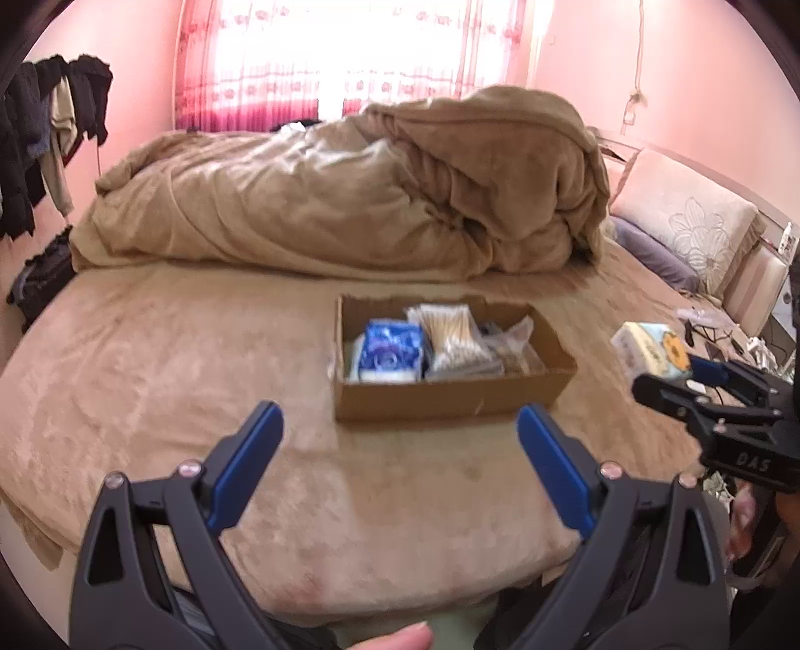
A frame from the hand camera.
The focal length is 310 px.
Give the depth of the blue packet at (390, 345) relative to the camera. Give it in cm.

The blue packet at (390, 345) sits 29.1 centimeters from the camera.

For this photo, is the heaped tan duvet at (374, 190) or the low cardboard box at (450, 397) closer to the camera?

Checking the heaped tan duvet at (374, 190) against the low cardboard box at (450, 397), the one with less depth is the low cardboard box.

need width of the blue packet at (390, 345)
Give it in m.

The span of the blue packet at (390, 345) from edge to edge is 0.056 meters.

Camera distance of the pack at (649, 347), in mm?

The range from the camera to the pack at (649, 347) is 145 millimeters.

